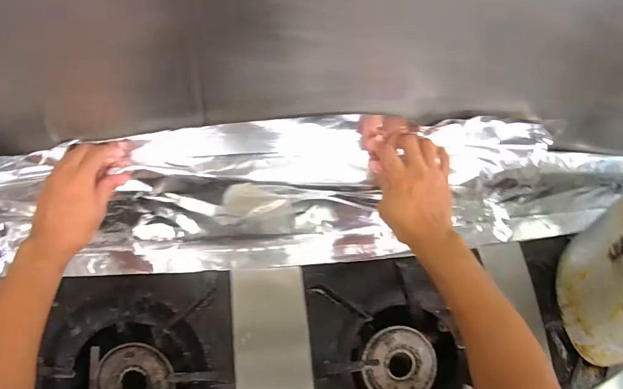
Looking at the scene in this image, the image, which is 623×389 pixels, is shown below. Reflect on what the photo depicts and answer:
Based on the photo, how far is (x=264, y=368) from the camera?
0.45 metres

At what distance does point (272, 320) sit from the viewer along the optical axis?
1.576 feet

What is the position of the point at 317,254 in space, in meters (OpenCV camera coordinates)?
(0.009, 0.085, 0.545)

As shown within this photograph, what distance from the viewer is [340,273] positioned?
53.5 cm

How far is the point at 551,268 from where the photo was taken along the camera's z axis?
60.4cm

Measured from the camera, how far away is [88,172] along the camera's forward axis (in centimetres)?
36.0

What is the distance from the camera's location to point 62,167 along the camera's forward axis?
1.129 feet

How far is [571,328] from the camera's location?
50.6 cm

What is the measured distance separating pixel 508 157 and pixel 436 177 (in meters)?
0.18

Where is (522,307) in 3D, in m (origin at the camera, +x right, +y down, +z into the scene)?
(0.357, 0.177, 0.543)

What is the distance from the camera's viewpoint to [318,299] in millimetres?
513

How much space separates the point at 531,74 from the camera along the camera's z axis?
0.94 m

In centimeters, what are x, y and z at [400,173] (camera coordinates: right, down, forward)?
(10.3, -2.4, 43.2)
